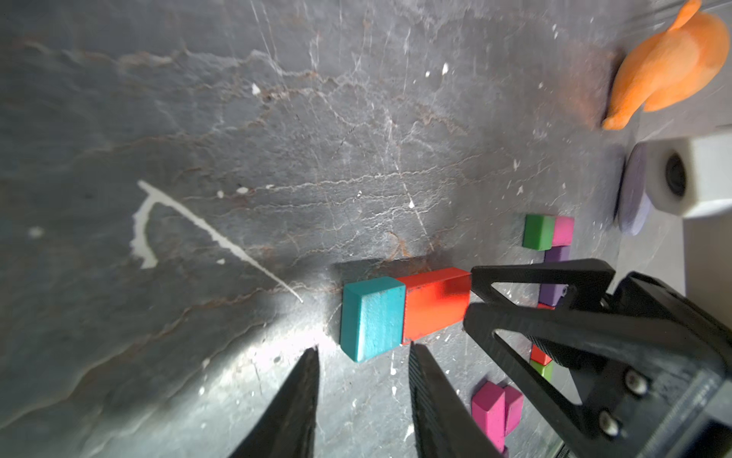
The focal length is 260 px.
Is the small green block at (x=540, y=223) still farther away than 0.06 metres along the line the tool tip is pointing?
yes
Could you estimate how far the magenta block at (x=512, y=420) is from the fingertips of the gripper?
about 0.237 metres
What distance lies between the pink square block at (x=565, y=221) and the tips of the gripper?
about 0.272 metres
